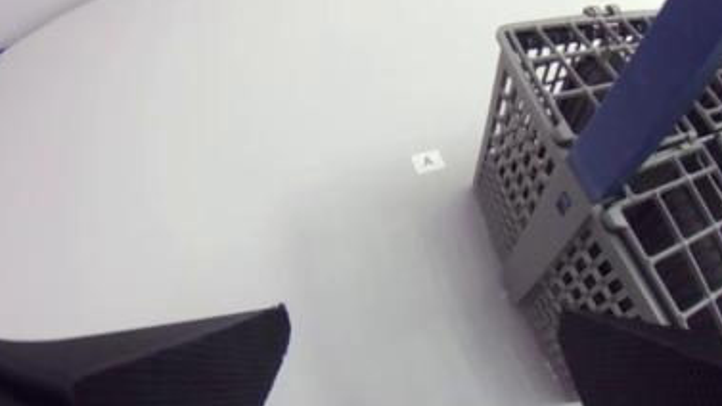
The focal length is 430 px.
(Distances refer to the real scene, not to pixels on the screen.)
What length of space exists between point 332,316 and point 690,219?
17.8 cm

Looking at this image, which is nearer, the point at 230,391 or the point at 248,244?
the point at 230,391

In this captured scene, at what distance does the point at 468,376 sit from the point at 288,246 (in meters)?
0.12

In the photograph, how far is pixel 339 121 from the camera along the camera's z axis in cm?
29.1

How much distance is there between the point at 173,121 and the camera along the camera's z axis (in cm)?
30.9

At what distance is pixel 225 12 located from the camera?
1.219 feet

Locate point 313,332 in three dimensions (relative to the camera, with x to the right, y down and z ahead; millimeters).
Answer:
(-27, 69, 225)

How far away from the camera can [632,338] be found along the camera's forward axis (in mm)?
71

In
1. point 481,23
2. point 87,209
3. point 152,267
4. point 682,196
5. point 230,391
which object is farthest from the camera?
point 481,23

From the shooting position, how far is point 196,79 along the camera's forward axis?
330mm

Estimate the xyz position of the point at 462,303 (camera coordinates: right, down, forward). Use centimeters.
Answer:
(5.4, 5.4, 22.4)

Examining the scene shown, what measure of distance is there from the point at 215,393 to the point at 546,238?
127mm

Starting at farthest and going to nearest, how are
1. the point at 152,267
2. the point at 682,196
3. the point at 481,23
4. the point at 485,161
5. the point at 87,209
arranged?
the point at 481,23 → the point at 87,209 → the point at 152,267 → the point at 485,161 → the point at 682,196

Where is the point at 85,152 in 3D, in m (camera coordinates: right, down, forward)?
(-0.232, -0.042, 0.308)

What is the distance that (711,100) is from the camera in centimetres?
13.1

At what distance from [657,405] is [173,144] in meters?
0.32

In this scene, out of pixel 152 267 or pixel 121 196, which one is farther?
pixel 121 196

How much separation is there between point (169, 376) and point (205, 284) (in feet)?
0.62

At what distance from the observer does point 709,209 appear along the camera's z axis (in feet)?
0.36

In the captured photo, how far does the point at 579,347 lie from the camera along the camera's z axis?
0.10 metres

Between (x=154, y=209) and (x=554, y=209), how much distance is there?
24.7 cm

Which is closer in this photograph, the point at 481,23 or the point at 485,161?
the point at 485,161

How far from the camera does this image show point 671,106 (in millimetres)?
77
